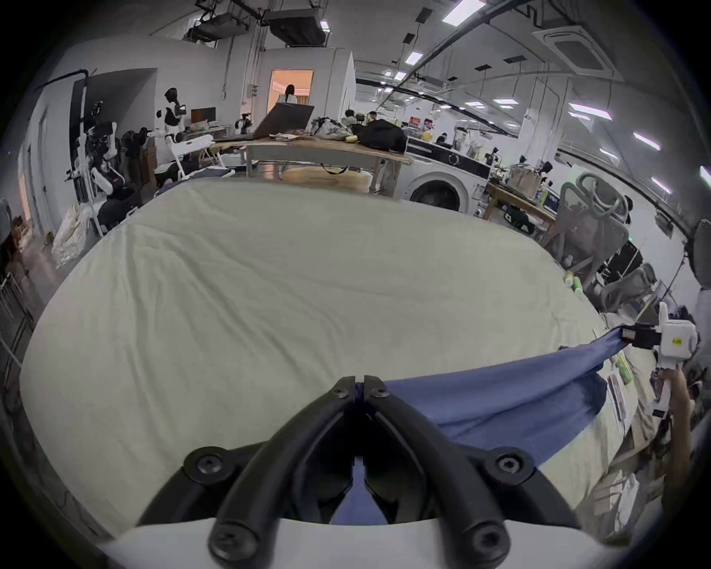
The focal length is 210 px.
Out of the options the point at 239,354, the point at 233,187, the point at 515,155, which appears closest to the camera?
the point at 239,354

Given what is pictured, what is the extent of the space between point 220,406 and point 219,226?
424 millimetres

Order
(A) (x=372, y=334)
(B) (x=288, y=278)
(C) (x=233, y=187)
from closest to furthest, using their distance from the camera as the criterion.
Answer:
1. (A) (x=372, y=334)
2. (B) (x=288, y=278)
3. (C) (x=233, y=187)

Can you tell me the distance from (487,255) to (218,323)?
727 millimetres

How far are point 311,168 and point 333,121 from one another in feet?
2.11

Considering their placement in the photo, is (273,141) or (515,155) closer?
(273,141)

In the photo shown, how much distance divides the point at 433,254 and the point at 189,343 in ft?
1.79

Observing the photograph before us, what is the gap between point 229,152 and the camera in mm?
2575

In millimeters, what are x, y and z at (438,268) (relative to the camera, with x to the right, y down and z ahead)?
(194, -40, 471)

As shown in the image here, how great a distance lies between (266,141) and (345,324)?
897 mm

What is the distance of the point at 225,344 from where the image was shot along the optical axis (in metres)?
0.24

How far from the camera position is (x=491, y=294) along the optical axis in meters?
0.44

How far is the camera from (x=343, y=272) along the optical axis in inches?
15.51

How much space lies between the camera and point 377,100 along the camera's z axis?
503.2 cm

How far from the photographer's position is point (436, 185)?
1.14 meters

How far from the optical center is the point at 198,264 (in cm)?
32.8

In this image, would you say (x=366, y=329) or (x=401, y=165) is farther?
(x=401, y=165)

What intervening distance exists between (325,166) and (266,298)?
1.41m

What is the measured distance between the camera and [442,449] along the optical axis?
5.2 centimetres

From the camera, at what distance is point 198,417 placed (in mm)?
162

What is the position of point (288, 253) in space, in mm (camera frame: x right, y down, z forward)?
(-135, -62, 405)

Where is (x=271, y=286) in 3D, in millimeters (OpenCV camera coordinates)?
(-138, 2, 331)

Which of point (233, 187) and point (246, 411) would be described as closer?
point (246, 411)
